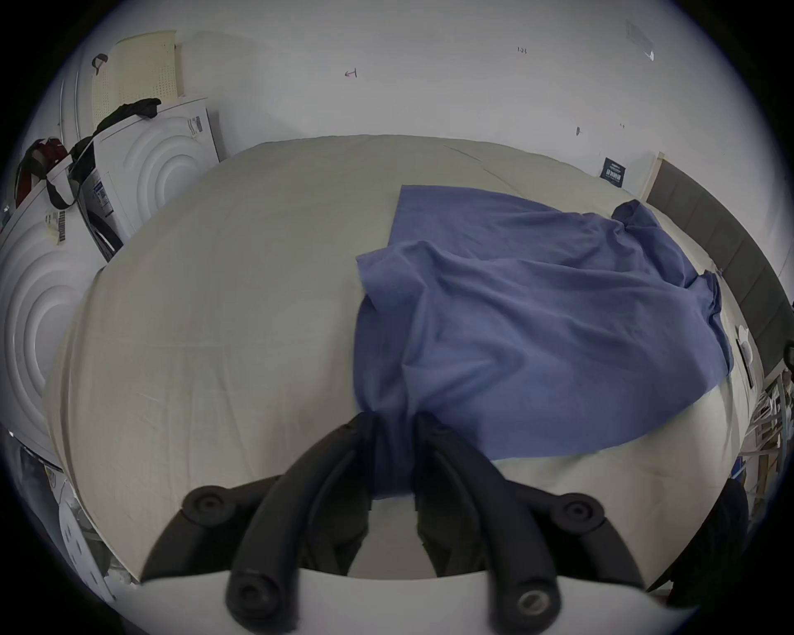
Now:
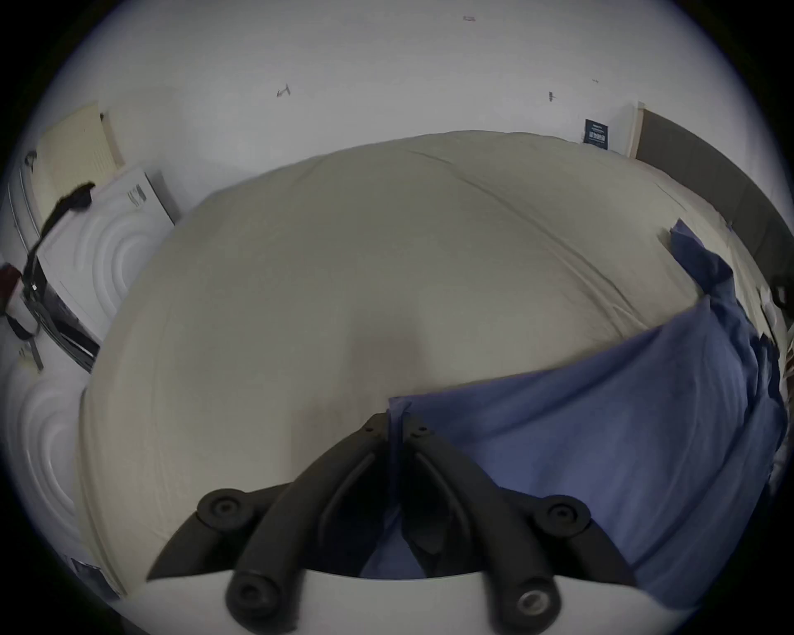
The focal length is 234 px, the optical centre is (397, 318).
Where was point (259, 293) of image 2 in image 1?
[336, 196]
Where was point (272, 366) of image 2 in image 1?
[351, 228]
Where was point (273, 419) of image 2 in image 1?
[350, 250]
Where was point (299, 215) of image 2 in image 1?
[363, 165]
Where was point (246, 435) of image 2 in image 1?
[323, 258]
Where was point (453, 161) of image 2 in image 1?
[482, 160]
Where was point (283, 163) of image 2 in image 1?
[334, 134]
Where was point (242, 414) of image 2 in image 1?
[321, 248]
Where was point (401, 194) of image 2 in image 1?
[442, 169]
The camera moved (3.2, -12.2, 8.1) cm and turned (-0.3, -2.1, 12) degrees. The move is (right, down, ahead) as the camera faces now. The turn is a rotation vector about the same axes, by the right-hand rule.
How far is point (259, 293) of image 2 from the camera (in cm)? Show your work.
Match in image 1: (336, 196)
Lens distortion: too large to triangulate
Depth ≈ 20.6 cm
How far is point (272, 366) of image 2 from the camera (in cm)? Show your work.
Match in image 1: (351, 228)
Lens distortion: too large to triangulate
Depth ≈ 15.5 cm
